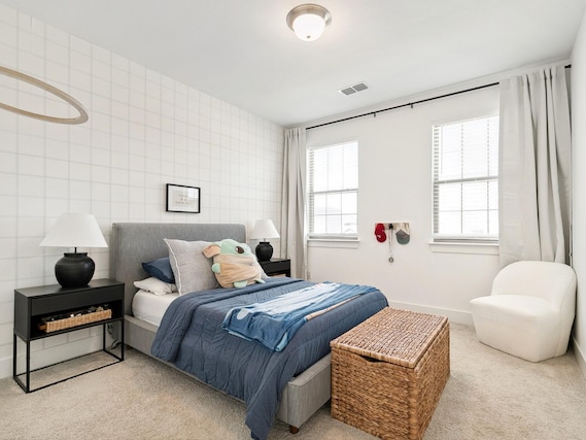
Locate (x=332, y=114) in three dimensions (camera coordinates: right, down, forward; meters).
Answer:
(0.56, -1.50, 4.54)

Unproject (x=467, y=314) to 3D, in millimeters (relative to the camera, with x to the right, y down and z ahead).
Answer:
(1926, 1047, 3473)

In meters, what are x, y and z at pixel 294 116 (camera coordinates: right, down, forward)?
(0.02, -1.49, 4.62)

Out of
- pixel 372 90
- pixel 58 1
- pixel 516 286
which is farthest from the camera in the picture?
pixel 372 90

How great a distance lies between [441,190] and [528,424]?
254cm

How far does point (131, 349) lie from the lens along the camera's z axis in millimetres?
2915

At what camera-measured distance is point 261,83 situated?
142 inches

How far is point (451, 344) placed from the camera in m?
2.93

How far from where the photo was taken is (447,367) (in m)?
2.26

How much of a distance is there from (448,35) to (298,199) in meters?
2.80

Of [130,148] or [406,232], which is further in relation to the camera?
[406,232]

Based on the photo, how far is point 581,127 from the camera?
8.14ft

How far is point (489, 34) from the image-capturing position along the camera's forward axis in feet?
8.58

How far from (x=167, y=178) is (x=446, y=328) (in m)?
2.99

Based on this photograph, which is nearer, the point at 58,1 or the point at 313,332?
the point at 313,332

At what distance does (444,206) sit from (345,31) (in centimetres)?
224

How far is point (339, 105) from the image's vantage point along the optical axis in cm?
419

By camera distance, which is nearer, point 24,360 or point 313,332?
point 313,332

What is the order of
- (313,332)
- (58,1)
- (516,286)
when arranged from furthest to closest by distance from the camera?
(516,286) → (58,1) → (313,332)

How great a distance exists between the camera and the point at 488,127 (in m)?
3.44

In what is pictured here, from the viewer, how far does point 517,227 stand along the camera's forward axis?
3.11 m

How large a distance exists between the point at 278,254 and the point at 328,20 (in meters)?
3.27

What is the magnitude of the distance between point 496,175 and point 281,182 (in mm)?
2892
